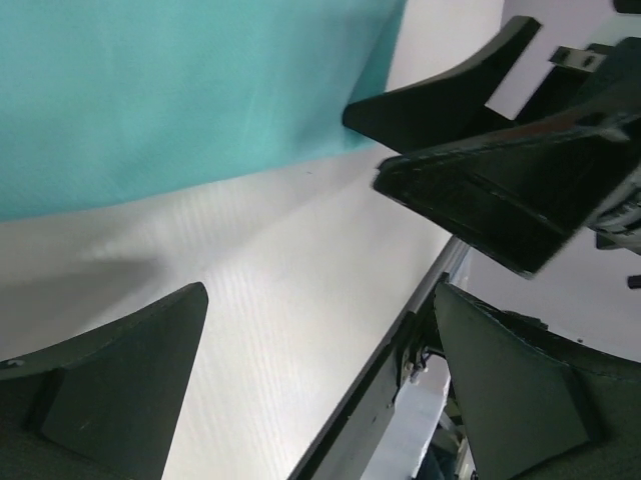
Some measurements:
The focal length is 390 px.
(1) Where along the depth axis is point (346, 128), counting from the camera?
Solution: Close to 23.9 centimetres.
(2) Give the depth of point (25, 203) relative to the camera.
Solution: Approximately 10.3 centimetres.
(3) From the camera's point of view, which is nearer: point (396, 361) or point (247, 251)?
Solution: Point (247, 251) is in front.
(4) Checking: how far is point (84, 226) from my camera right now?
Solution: About 11.8 centimetres.
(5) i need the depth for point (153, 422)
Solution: Looks like 10.4 centimetres.
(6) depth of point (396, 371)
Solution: The depth is 49.6 centimetres.
